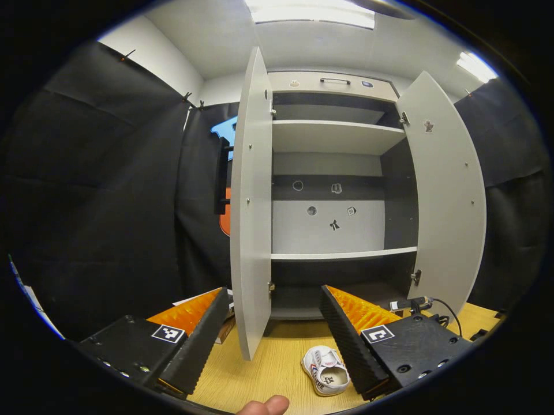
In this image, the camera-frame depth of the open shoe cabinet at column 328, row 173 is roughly 0.751 m.
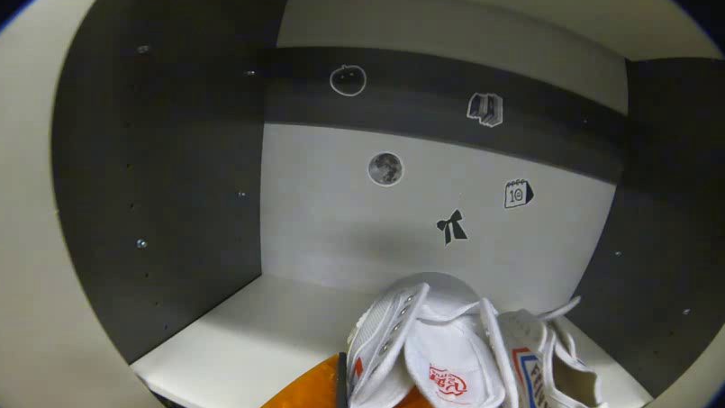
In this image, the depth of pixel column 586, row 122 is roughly 0.282 m.
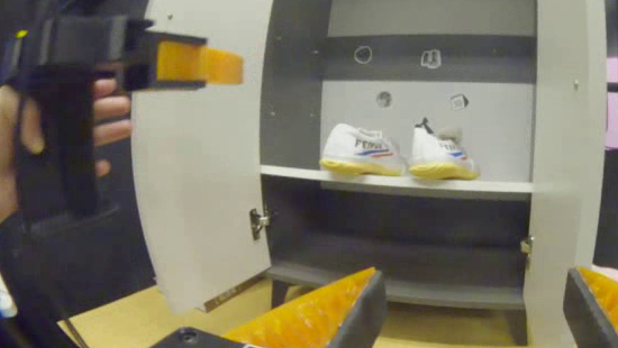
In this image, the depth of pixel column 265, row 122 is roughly 0.660 m.
